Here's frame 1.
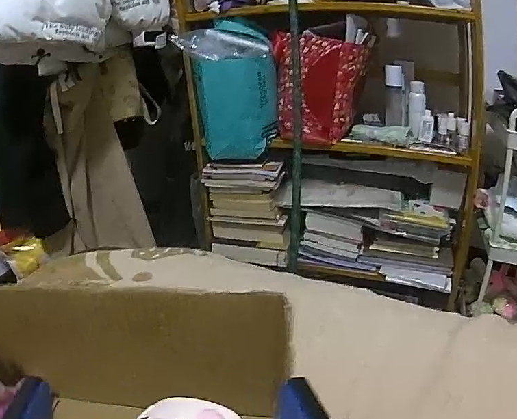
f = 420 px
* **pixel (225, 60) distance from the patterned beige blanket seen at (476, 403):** 31.8 inches
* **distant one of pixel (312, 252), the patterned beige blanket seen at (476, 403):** pixel (312, 252)
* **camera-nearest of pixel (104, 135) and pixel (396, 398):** pixel (396, 398)
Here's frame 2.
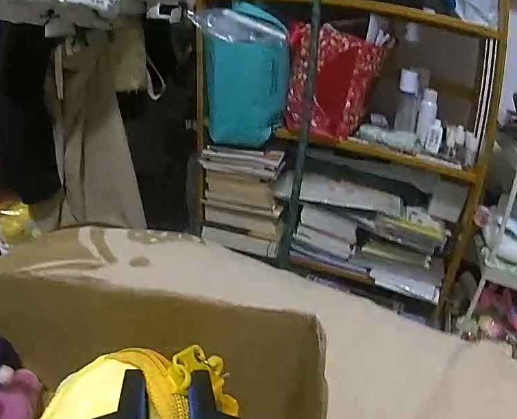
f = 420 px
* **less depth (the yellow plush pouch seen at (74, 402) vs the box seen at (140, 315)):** the yellow plush pouch
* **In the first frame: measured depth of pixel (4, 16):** 23.7 inches
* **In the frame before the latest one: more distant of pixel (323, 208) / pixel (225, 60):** pixel (323, 208)
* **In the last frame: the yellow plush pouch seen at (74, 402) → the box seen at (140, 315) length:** 4.3 inches
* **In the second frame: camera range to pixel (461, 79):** 40.3 inches
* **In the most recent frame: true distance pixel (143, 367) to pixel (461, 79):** 45.7 inches
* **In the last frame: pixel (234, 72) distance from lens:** 35.4 inches
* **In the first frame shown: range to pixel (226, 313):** 9.2 inches
